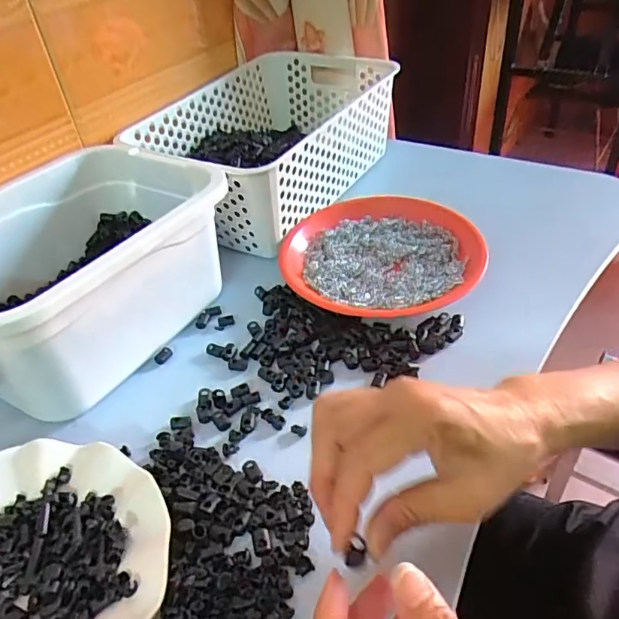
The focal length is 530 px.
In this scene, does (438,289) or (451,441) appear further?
(438,289)

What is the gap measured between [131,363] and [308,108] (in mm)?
460

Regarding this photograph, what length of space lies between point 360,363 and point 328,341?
3.6 centimetres

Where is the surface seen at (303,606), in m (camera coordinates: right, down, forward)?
(-0.004, 0.166, 0.298)

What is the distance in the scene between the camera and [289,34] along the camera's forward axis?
70.4cm

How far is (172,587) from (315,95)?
0.62 metres

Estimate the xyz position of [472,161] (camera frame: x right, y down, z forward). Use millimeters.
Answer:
(212, -193, 694)

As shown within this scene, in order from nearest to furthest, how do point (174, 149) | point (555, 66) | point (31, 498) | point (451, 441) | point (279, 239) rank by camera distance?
point (451, 441) < point (31, 498) < point (279, 239) < point (174, 149) < point (555, 66)

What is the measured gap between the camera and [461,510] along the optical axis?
26.3cm

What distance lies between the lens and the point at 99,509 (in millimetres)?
337

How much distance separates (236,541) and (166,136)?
18.12 inches

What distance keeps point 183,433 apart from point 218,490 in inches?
2.24

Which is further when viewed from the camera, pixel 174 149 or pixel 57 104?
pixel 174 149

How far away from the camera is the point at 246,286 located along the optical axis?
53.1cm

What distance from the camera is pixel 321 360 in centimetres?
44.4

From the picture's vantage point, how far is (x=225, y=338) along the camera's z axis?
0.48 metres

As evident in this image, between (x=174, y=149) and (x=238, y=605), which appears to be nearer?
(x=238, y=605)

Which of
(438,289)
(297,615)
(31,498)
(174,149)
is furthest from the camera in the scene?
(174,149)

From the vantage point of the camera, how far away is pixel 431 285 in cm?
49.5

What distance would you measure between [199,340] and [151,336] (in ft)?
0.14

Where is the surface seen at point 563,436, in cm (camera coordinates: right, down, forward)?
(13.7, 6.8, 28.8)

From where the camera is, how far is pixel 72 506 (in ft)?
1.13

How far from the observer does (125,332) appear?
42.8 cm
